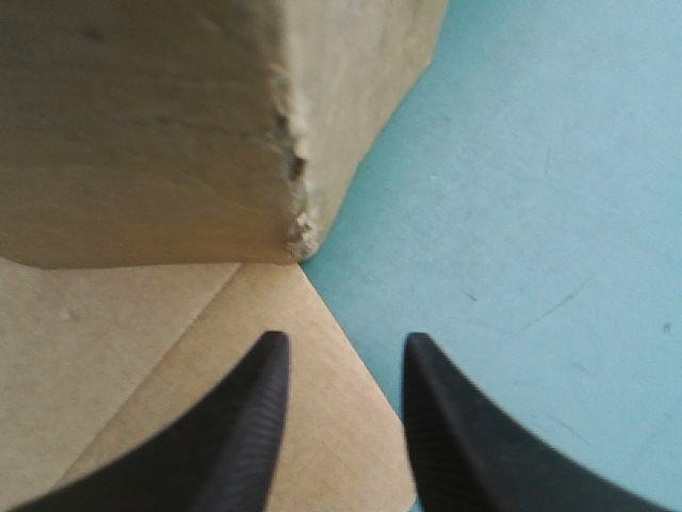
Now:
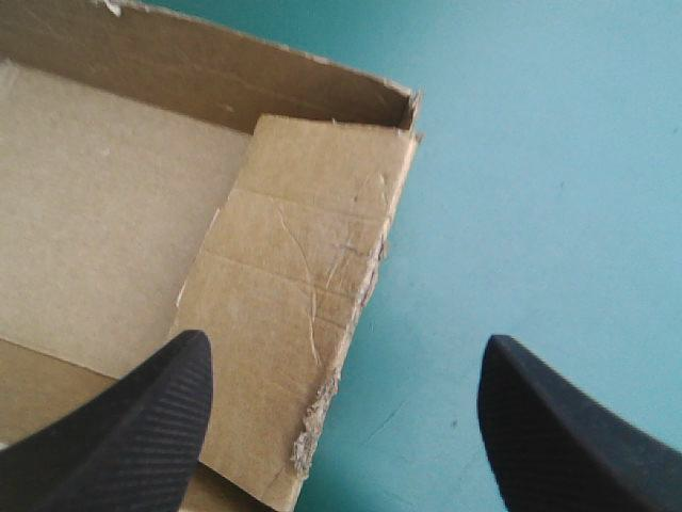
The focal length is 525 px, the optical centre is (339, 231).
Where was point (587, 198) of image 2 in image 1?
out of view
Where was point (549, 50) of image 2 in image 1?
out of view
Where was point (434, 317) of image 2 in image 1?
[647, 178]
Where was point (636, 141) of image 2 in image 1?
out of view
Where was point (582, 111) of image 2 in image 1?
out of view
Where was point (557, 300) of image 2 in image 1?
out of view
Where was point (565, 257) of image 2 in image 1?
out of view
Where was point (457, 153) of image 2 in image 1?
out of view
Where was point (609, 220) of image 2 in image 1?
out of view
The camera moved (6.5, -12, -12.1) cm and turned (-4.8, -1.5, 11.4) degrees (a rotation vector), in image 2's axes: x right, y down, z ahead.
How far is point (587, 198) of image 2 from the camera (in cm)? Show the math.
Same point in image 1: out of view, so can't triangulate
Depth ~ 35.0 cm
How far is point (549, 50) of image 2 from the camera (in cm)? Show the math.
Same point in image 1: out of view, so can't triangulate
Depth ~ 37.1 cm
